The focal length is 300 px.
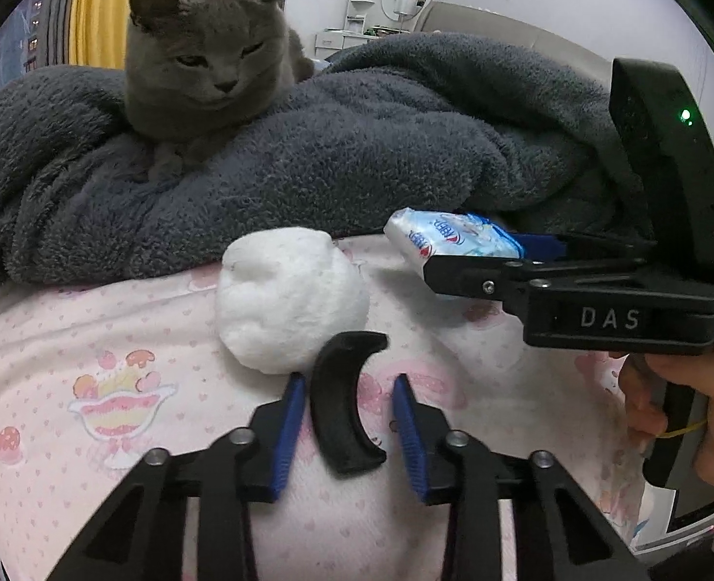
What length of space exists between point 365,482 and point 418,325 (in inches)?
3.33

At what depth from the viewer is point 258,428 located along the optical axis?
0.083 m

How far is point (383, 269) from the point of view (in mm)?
180

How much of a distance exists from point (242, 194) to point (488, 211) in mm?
210

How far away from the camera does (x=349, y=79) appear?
21.1 centimetres

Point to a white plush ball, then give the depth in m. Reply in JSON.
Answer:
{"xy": [290, 300], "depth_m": 0.101}

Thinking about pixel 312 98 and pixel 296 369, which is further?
pixel 312 98

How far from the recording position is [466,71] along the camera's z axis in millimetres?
215

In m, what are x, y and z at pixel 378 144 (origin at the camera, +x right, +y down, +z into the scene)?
(0.013, -0.089, 0.166)

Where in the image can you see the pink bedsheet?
(109, 469)

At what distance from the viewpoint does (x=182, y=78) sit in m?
0.112

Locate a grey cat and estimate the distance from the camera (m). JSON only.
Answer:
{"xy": [205, 67], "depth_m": 0.114}

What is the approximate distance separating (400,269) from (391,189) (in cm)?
5.1

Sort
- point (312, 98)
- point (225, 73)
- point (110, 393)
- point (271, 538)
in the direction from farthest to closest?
point (312, 98) > point (225, 73) > point (110, 393) > point (271, 538)

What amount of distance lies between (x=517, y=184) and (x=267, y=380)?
0.236 metres

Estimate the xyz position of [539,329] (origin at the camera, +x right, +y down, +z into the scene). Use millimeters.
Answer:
(54, 11, 76)

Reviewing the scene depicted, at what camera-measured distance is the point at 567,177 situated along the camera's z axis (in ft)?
0.674

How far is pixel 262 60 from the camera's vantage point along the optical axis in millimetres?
135

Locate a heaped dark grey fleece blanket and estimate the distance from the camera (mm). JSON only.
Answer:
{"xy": [351, 145], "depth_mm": 160}

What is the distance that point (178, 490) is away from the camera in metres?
0.057

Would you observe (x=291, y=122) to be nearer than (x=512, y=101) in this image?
Yes
